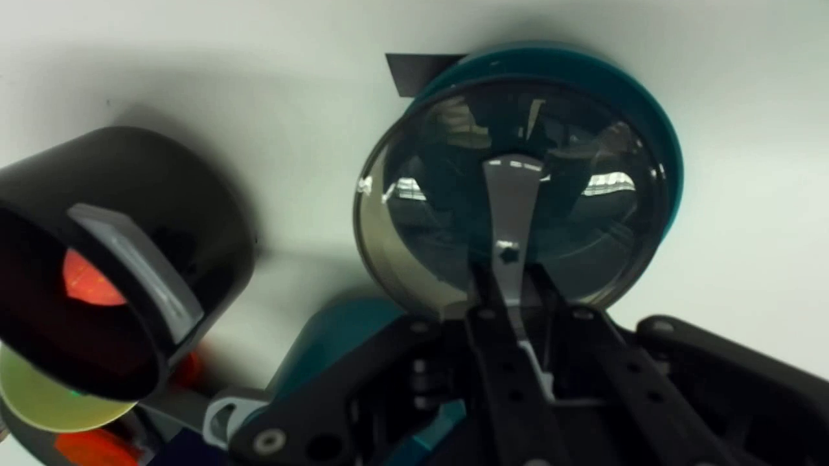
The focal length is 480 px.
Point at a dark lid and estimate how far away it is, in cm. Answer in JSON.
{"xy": [531, 120], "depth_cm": 15.1}
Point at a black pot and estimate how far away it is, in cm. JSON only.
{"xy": [113, 196], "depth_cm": 18.2}
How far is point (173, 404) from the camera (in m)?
0.302
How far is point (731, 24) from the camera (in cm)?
16.1
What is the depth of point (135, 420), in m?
0.361
